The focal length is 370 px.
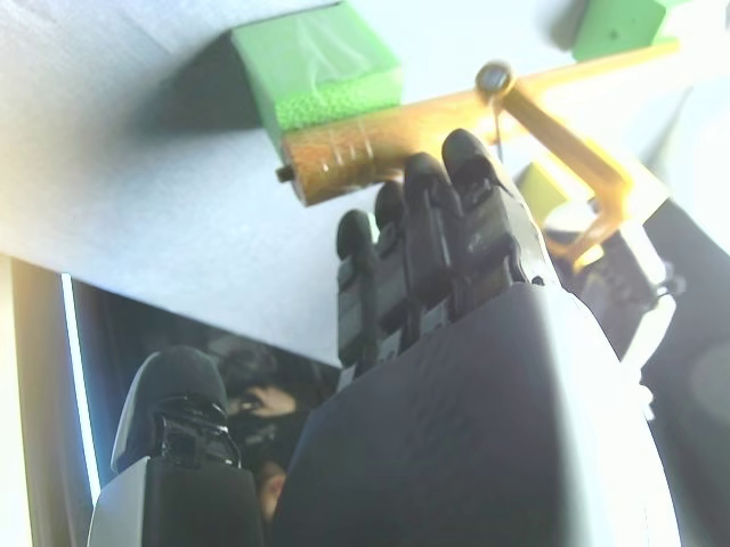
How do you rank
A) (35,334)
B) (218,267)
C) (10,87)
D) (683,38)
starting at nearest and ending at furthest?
(10,87) → (683,38) → (218,267) → (35,334)

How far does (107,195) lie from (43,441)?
1.053 ft

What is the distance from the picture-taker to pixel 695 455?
672mm

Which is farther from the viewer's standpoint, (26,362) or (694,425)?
(694,425)

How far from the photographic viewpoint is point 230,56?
17.4cm

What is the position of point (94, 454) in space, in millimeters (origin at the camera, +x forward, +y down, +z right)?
(403, 178, -323)

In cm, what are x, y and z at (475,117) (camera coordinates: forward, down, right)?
(15.8, -7.3, 3.6)

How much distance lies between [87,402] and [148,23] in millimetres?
449

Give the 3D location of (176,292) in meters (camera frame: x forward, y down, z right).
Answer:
(0.300, 0.001, -0.171)

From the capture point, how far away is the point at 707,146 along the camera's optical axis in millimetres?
438

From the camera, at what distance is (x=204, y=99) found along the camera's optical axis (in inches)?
7.32

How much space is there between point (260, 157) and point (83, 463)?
389 millimetres

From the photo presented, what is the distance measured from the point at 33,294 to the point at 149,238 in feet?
1.099

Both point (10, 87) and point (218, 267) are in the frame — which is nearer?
point (10, 87)

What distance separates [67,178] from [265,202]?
0.106 metres

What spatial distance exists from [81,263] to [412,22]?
24.5 cm

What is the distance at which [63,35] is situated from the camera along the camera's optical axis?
141mm

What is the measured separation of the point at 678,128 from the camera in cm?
45.2

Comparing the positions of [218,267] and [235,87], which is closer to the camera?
[235,87]

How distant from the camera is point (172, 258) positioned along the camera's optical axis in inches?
10.53

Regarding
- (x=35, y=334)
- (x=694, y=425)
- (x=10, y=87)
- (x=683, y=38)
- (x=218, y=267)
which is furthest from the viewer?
(x=694, y=425)

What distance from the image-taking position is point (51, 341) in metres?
0.430

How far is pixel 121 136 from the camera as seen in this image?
7.20 inches
